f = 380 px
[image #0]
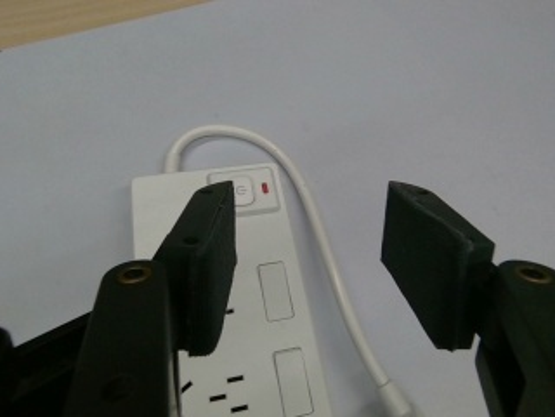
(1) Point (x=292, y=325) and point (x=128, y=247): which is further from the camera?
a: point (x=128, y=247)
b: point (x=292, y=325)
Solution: a
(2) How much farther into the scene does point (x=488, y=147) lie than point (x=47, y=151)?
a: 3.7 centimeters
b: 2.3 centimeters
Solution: a
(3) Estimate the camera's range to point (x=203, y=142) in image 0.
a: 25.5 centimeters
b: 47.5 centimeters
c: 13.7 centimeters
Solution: a
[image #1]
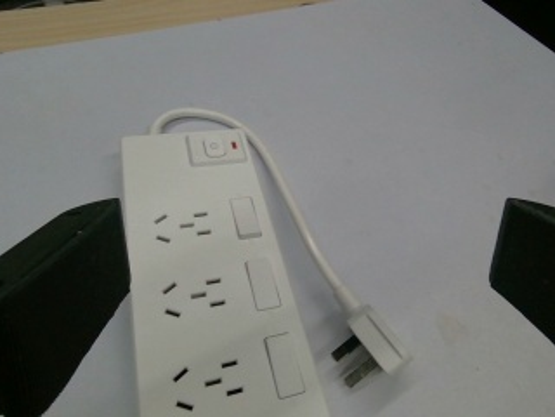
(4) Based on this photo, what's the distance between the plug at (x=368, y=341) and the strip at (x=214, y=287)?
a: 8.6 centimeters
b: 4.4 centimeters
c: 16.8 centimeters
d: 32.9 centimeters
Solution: a
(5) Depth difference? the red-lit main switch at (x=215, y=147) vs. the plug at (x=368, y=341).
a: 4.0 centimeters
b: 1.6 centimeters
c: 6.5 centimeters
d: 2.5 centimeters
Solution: c
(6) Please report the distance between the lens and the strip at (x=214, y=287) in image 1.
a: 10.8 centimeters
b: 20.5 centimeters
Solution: b
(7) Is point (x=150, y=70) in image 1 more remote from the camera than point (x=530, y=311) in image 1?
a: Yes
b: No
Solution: a
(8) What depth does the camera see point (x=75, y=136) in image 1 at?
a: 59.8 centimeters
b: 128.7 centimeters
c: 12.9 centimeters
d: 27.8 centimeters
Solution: d
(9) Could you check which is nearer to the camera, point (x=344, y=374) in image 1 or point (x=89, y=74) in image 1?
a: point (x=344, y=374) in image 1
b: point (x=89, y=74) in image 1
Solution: a
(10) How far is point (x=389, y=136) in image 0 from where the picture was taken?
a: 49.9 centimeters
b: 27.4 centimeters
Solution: b
